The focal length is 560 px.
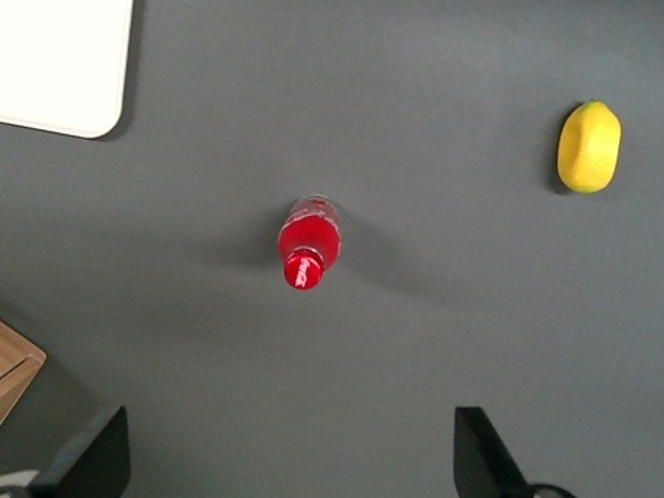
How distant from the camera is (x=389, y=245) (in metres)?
0.581

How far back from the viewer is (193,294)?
599 mm

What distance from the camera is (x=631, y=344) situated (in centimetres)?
60.5

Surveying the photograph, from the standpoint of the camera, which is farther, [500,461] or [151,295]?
[151,295]

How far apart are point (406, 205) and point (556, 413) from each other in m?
0.293

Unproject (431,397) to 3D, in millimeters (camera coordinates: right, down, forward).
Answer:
(110, 165, 625)

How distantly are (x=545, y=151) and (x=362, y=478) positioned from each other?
1.366 feet

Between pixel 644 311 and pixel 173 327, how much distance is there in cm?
50.6

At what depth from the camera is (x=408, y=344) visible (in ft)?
1.998

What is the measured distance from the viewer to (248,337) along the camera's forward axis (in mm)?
610

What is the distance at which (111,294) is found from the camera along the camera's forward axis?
1.970 feet

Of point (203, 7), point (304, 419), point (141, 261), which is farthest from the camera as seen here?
point (304, 419)

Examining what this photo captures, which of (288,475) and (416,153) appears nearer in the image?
(416,153)

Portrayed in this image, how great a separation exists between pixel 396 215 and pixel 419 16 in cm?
19.5

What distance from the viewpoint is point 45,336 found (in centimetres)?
61.4

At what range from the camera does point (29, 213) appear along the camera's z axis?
1.901 feet

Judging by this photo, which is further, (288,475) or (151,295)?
(288,475)

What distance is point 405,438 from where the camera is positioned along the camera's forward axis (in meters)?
0.638

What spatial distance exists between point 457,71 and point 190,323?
0.382m

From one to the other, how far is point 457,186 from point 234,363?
12.12 inches

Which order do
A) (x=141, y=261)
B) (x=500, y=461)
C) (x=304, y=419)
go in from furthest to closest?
1. (x=304, y=419)
2. (x=141, y=261)
3. (x=500, y=461)

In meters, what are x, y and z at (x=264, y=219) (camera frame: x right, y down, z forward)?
(-0.071, -0.031, 0.577)

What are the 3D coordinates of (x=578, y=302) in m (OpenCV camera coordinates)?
(0.261, 0.057, 0.594)
